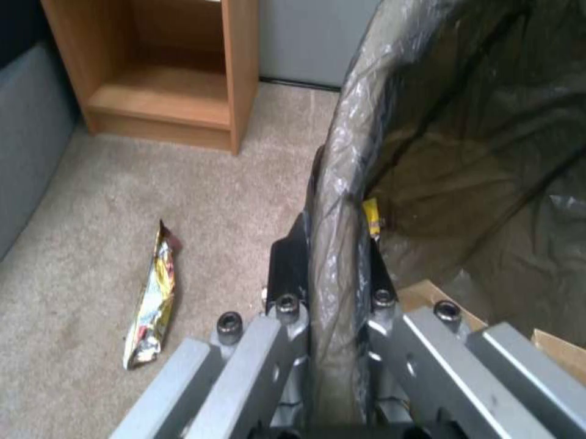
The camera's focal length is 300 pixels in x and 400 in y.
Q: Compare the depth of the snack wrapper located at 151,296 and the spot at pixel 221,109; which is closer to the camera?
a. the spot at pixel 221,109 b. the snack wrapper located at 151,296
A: b
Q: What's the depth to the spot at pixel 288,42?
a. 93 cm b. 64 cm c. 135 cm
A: a
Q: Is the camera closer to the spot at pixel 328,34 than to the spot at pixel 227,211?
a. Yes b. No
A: b
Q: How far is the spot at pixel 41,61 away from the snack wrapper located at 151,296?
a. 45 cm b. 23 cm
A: a
